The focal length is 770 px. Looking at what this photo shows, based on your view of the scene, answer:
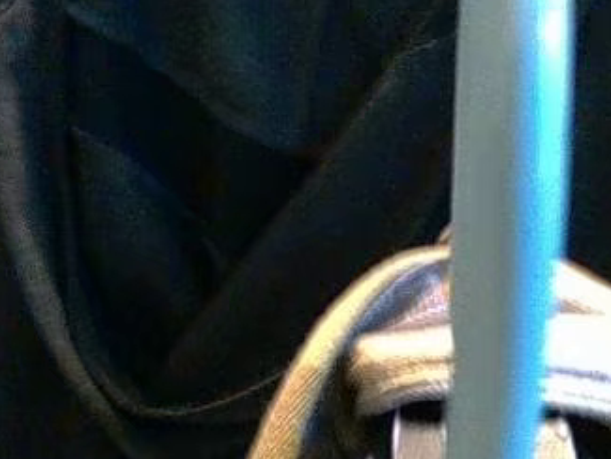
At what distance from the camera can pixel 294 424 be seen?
0.09 m

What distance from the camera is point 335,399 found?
0.09 m

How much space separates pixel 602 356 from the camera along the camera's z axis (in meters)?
0.09

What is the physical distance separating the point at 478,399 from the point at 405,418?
1.29 inches

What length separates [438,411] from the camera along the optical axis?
0.08m

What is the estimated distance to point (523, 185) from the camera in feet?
0.15

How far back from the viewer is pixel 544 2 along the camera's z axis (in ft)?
0.15

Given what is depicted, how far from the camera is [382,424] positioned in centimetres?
8.4

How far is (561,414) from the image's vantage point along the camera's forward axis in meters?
0.08

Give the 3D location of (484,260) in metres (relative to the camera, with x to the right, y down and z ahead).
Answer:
(0.011, 0.002, 0.048)

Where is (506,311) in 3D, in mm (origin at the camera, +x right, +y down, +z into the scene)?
(13, 5, 47)

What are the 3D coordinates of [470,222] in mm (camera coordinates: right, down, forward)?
(11, 0, 49)

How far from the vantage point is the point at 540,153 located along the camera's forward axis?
4.6cm
